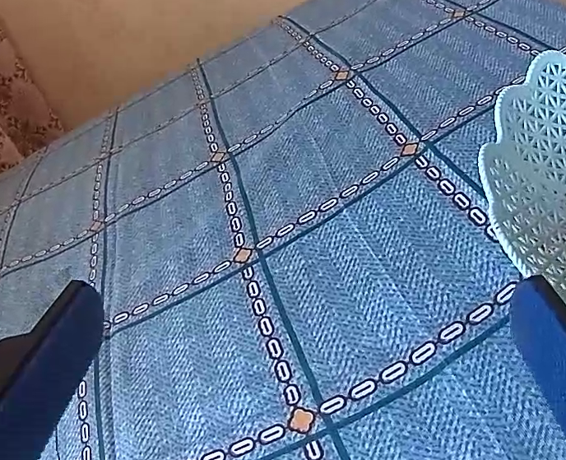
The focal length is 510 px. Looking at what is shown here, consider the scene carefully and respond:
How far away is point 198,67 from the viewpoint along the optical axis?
0.625 m

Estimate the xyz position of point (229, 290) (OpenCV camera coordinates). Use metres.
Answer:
(-0.033, 0.037, 0.309)

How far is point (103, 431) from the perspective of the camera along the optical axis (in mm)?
264

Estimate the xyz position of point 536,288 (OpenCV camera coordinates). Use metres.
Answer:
(0.055, 0.015, 0.101)

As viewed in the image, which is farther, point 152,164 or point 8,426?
point 152,164

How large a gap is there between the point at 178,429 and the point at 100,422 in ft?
0.184

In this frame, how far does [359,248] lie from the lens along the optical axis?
28.5cm

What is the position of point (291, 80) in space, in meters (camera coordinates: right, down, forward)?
(0.008, -0.140, 0.460)

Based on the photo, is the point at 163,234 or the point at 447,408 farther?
the point at 163,234

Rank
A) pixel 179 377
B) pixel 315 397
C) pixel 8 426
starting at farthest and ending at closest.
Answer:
pixel 179 377
pixel 315 397
pixel 8 426

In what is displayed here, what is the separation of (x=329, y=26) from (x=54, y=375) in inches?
19.42

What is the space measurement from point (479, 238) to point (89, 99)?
1.221 m

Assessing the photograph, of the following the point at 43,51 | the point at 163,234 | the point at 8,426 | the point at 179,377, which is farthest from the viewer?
the point at 43,51

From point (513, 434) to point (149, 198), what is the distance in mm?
340

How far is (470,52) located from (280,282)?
23.6 cm

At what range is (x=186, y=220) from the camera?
0.383 meters

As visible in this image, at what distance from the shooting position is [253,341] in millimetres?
271

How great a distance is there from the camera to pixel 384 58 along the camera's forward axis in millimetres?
412

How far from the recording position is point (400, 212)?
0.288 meters

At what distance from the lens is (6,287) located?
0.411 meters

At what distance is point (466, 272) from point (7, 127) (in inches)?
47.03

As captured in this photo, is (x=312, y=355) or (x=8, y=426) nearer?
(x=8, y=426)

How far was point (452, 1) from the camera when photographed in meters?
0.432
